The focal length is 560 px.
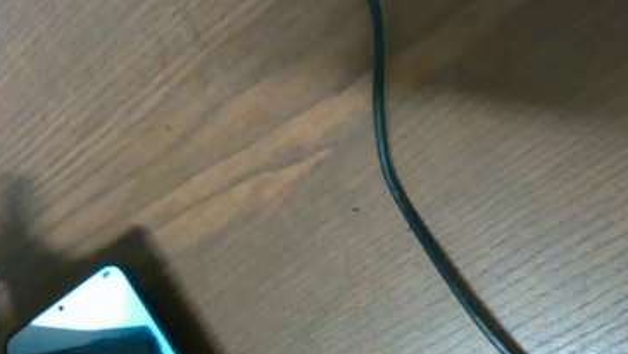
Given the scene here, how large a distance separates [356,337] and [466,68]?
0.426 ft

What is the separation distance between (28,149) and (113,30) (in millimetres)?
89

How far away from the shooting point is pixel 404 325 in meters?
0.246

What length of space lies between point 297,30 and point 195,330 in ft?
0.523

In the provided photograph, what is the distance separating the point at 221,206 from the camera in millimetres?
286

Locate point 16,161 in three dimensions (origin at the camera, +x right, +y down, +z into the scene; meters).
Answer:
(-0.177, -0.009, 0.341)

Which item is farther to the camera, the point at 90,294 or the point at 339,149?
the point at 90,294

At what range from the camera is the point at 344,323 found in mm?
257

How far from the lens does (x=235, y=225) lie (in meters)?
0.282

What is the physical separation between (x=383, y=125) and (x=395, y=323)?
3.53 inches

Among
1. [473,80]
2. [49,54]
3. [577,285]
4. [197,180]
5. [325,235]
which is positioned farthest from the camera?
[49,54]

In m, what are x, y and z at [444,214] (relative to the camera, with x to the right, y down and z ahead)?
(0.057, 0.017, 0.243)

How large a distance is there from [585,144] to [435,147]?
6.1 centimetres

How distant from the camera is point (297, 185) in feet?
0.886

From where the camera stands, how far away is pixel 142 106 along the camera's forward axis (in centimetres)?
30.8

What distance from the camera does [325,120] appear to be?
0.267 metres

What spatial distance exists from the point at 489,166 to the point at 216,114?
0.137 m

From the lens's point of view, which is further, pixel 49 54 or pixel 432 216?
pixel 49 54

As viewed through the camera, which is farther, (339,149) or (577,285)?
(339,149)

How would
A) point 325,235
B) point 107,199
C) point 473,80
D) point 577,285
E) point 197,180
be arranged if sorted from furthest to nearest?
point 107,199, point 197,180, point 325,235, point 473,80, point 577,285

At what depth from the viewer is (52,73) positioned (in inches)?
13.13

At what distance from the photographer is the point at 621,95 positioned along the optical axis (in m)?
0.219

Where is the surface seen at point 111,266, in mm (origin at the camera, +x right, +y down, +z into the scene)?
(-108, 48, 300)
